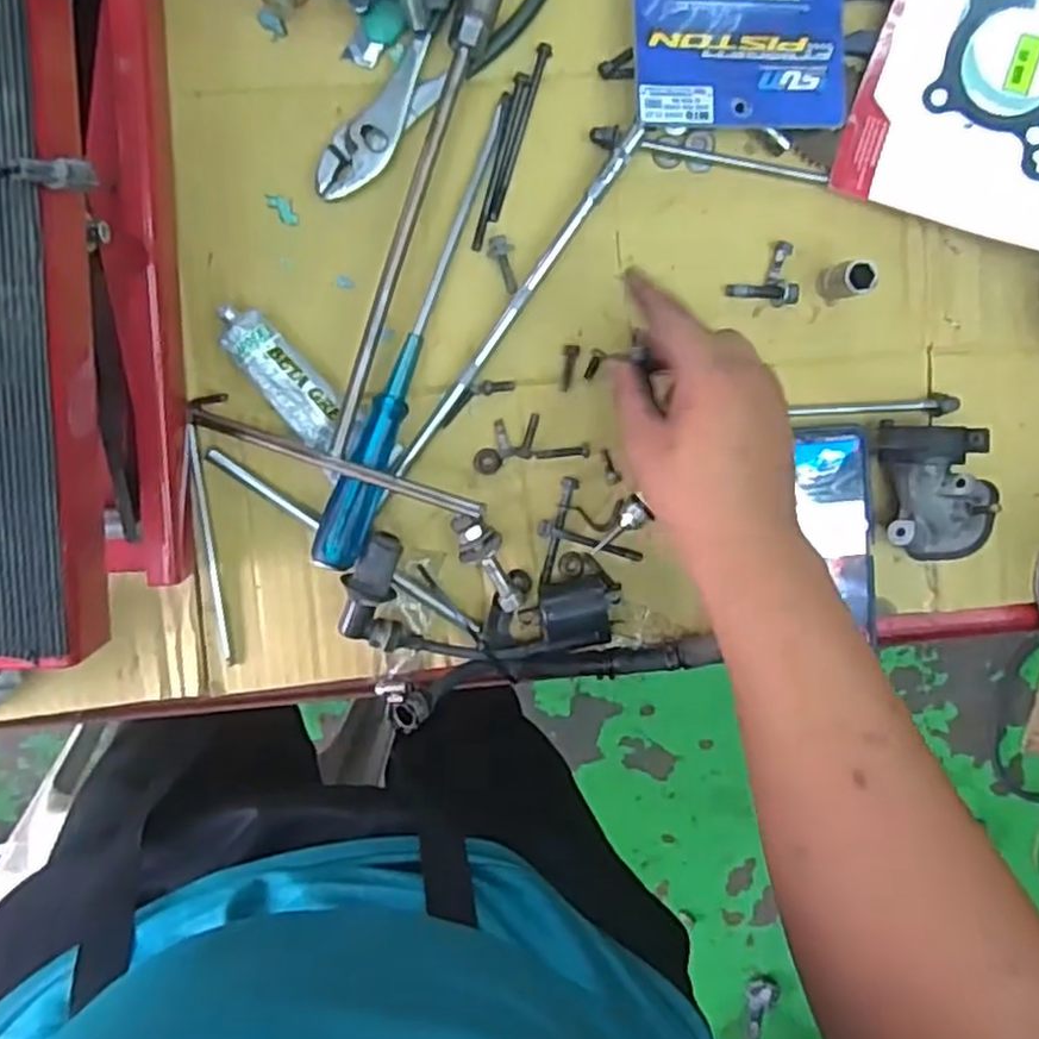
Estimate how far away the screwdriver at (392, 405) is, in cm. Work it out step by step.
Edge pixels: (507, 92), (313, 563)
Real span parallel to the image plane ≈ 29.5 cm
Apparent span = √((507 − 313)² + (563 − 92)²) = 509 px
Focal length ≈ 790 px
Distance from the camera = focal length × real span / apparent span = 790 × 29.5 / 509 = 45.8 cm
